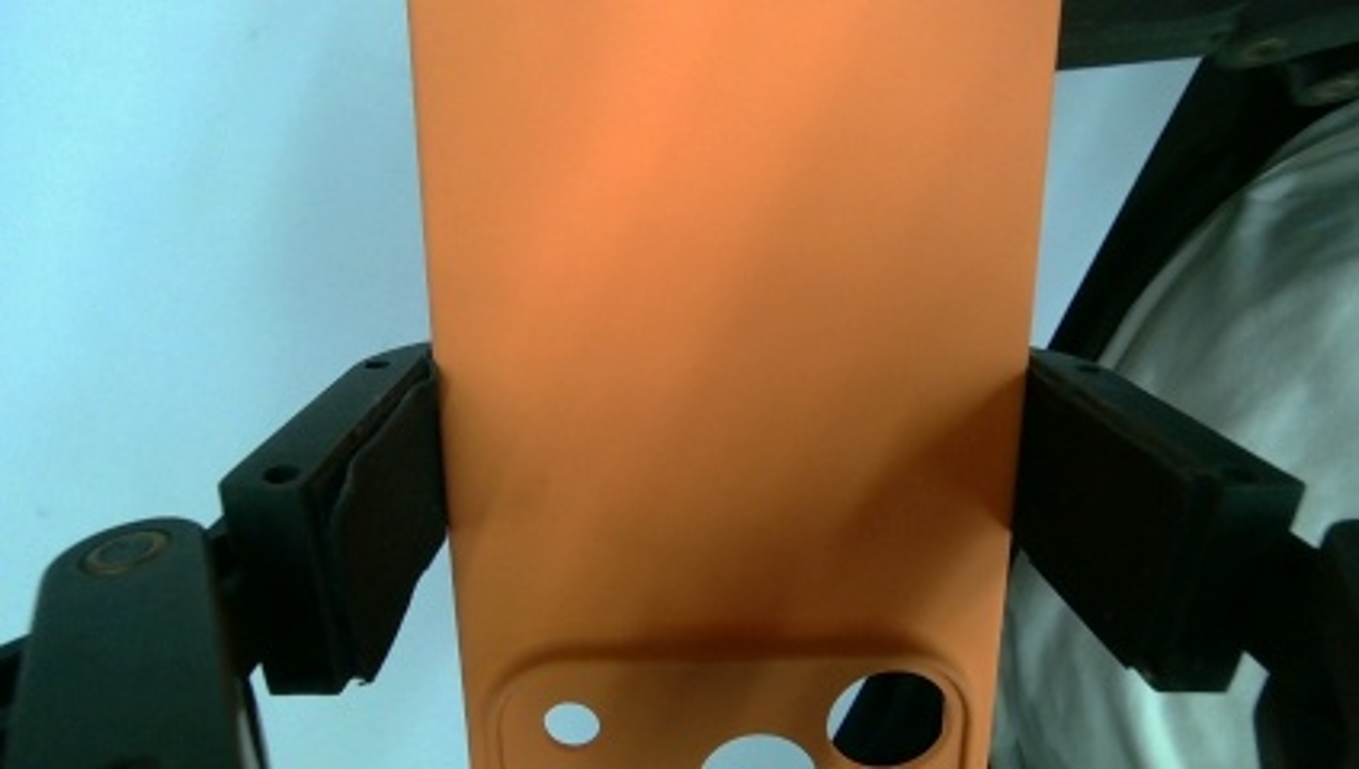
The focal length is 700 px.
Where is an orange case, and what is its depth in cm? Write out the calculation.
Location: (732, 174)
Edges: (443, 384), (1020, 384)
Apparent size = 1020 - 443 = 577 px
True size: about 6.7 cm
Depth = focal length * true size / apparent size = 700 * 6.7 / 577 = 8.1 cm
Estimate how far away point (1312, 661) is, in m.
0.054
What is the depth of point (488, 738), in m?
0.091
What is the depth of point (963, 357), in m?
0.080
